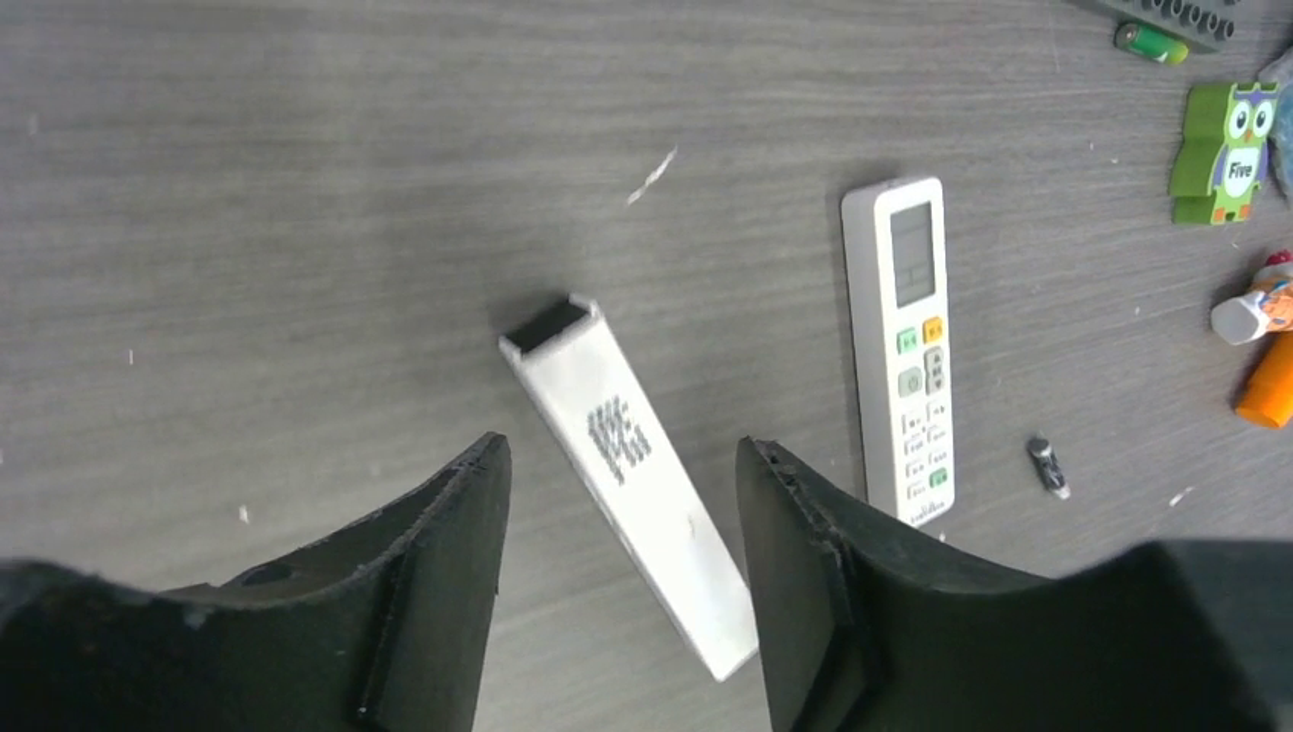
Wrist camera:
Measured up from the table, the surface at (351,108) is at 0 mm.
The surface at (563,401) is 26 mm above the table.
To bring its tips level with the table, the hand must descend 77 mm.
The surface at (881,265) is 19 mm above the table.
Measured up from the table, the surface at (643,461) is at 26 mm.
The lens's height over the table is 203 mm.
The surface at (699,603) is 25 mm above the table.
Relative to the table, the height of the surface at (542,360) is 26 mm.
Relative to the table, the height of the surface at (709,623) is 25 mm.
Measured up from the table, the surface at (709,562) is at 25 mm.
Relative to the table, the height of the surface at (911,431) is 20 mm.
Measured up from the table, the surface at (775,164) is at 0 mm.
